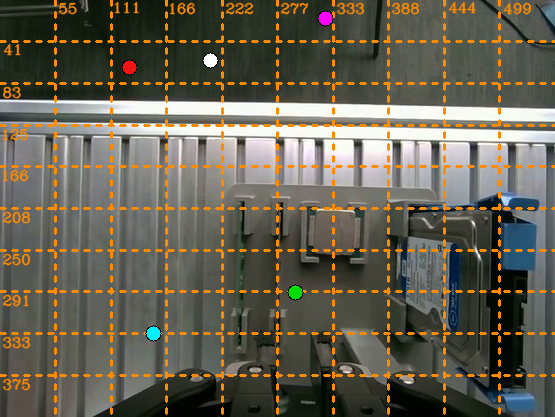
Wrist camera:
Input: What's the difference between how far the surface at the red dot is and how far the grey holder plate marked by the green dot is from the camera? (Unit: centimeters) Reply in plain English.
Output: Looks like 84.4 centimeters.
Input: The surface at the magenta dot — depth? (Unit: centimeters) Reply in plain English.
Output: It's about 121.5 centimeters away.
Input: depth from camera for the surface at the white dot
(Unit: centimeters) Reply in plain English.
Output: 119.2 centimeters from the camera.
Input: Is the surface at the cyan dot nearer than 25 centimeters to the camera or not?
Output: no
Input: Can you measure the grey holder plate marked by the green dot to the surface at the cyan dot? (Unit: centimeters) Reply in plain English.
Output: Looks like 15.0 centimeters.
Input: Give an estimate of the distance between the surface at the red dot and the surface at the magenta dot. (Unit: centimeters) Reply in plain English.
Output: Around 71.5 centimeters.
